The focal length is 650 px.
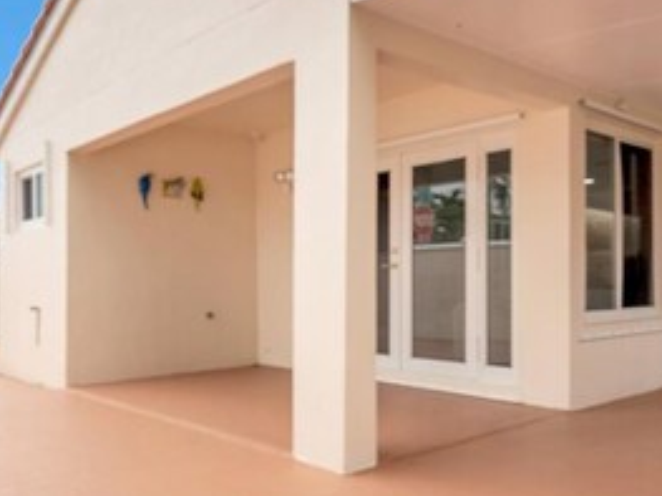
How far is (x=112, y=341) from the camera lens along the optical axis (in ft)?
24.9

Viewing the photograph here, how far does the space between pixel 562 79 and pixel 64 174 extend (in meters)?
5.30

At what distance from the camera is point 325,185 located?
402cm

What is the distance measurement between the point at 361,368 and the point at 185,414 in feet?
8.00

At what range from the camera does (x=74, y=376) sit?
7194mm

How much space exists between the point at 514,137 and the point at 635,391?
2.88m

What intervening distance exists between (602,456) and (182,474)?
273 centimetres

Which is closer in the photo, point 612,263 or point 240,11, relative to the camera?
point 240,11

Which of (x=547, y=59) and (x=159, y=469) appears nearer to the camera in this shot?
(x=159, y=469)

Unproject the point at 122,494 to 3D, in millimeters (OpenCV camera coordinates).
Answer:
(-1171, 1386, 3470)

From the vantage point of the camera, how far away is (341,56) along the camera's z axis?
157 inches

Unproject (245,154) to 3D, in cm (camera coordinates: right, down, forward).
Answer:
(-120, -125, 906)

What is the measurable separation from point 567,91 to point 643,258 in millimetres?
2185

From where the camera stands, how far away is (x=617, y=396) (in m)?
6.33

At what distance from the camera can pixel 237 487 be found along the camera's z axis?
3.60 m

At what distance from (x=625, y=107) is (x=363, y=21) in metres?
3.59

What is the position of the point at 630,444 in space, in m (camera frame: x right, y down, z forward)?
(2.12, 1.41, 4.56)

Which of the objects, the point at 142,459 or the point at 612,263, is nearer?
the point at 142,459

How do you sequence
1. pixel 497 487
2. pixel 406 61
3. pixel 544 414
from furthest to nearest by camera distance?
pixel 544 414
pixel 406 61
pixel 497 487

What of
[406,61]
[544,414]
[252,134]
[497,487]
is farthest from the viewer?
[252,134]

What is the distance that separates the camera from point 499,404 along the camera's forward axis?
6.02 m

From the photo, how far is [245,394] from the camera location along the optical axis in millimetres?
6697

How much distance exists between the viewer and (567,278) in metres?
5.71
